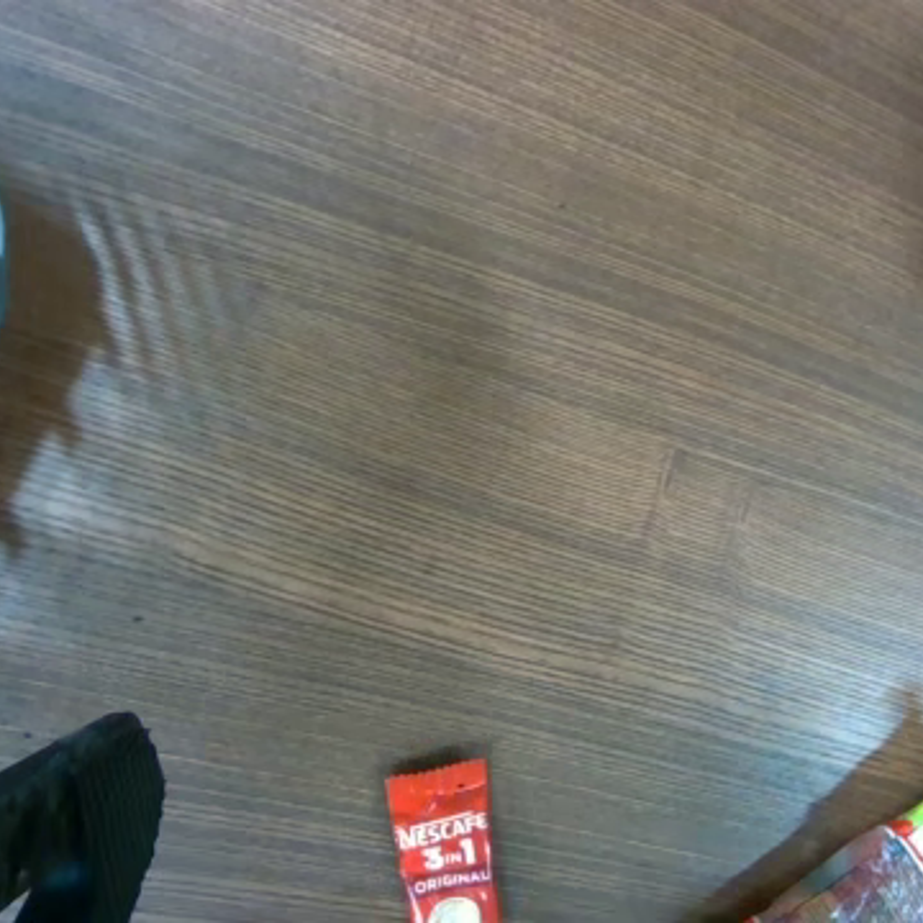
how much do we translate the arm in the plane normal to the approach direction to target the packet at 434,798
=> 49 millimetres left and 156 millimetres down, roughly.
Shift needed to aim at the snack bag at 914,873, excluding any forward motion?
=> Roughly 139 millimetres right and 230 millimetres down.
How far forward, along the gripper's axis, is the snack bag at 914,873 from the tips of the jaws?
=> 162 millimetres from the fingertips.
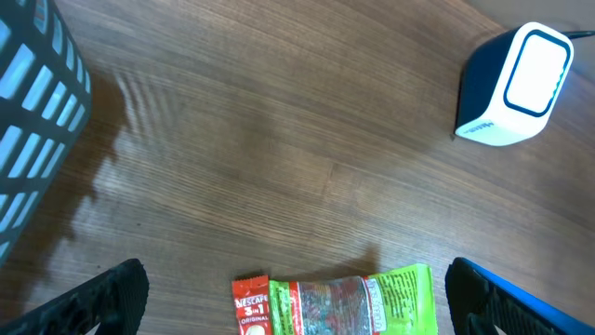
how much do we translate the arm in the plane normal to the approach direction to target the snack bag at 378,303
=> 77 millimetres right and 170 millimetres down, roughly.
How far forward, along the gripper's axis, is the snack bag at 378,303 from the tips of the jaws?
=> 130 millimetres from the fingertips.
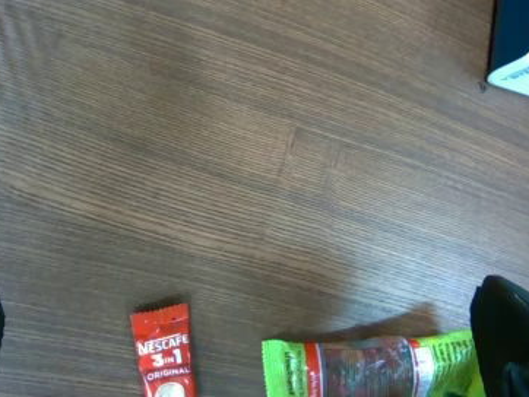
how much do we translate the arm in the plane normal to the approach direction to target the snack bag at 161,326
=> 47 millimetres left and 156 millimetres down, roughly.
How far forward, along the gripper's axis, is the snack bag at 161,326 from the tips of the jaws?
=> 134 millimetres from the fingertips.
